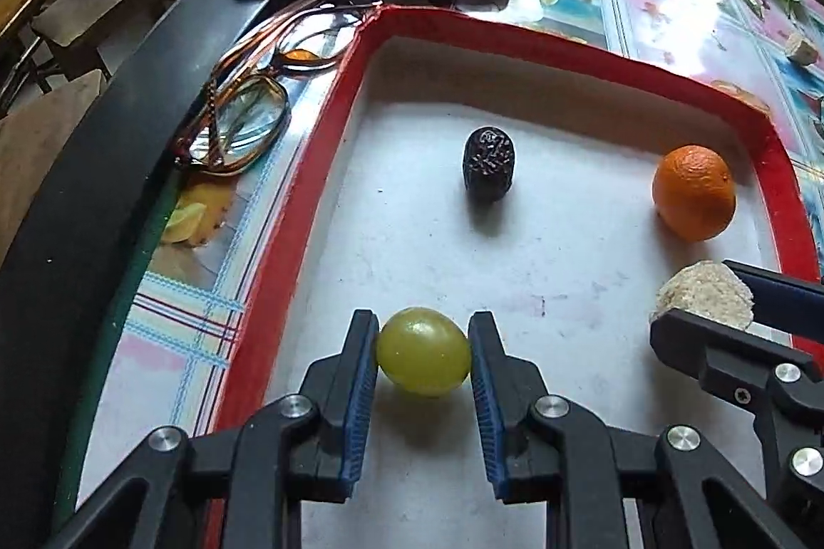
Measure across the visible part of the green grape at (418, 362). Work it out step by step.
Real size ≈ 2.2 cm
Edge pixels: (405, 389), (443, 314)
Size in pixels = √((443 − 405)² + (389 − 314)²) = 84 px
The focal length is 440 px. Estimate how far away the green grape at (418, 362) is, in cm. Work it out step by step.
Distance from the camera = focal length × real size / size in pixels = 440 × 2.2 / 84 = 11.5 cm
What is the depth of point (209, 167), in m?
0.156
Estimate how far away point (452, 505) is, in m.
0.107
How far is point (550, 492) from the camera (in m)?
0.064
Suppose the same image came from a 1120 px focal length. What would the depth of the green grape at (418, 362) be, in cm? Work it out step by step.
Distance from the camera = focal length × real size / size in pixels = 1120 × 2.2 / 84 = 29.3 cm
